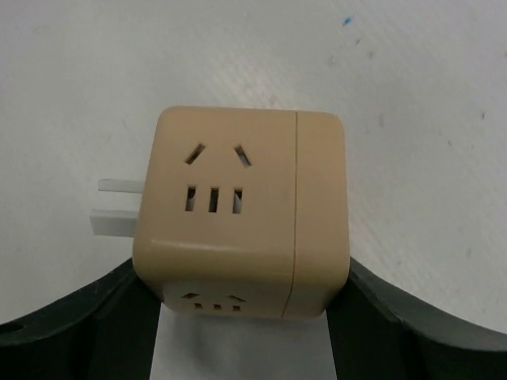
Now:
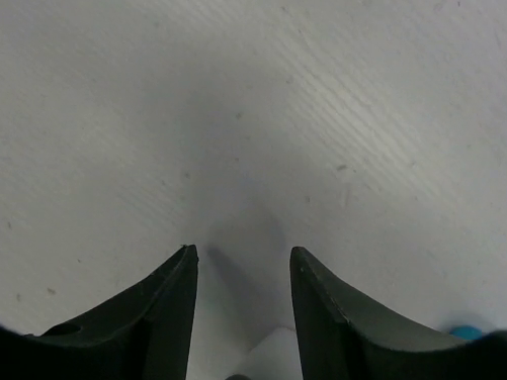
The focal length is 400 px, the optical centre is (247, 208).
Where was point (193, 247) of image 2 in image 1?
moved
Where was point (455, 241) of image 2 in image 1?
out of view
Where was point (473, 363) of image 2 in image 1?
on the gripper
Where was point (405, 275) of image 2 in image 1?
out of view
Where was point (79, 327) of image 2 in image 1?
on the gripper
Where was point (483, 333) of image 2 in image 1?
on the gripper
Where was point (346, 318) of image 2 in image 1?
on the gripper
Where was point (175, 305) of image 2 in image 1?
on the gripper
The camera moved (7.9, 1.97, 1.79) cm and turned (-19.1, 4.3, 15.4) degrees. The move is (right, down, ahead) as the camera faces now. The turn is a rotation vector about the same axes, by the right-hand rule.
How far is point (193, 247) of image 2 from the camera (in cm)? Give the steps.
In image 1: it moved, so can't triangulate
Estimated depth: about 14.3 cm
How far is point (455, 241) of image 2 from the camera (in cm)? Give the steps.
In image 1: out of view, so can't triangulate
Estimated depth: about 16.2 cm
